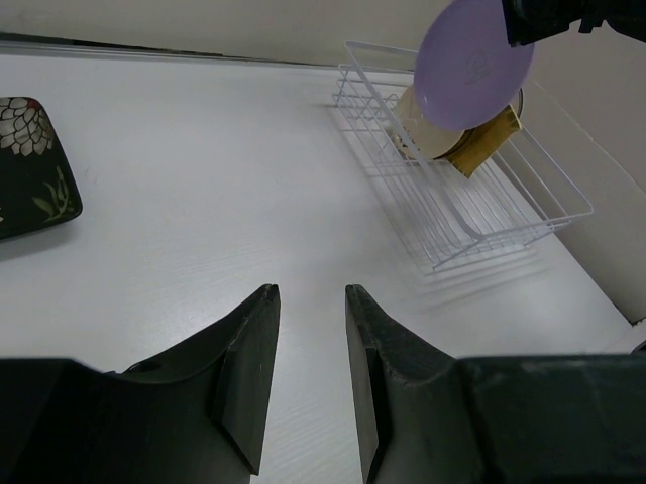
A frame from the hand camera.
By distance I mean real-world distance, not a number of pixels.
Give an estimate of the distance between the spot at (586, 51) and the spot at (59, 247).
0.875 m
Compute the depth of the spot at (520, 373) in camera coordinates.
0.033 m
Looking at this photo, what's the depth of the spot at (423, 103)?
0.625 m
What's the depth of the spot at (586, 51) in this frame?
0.702 m
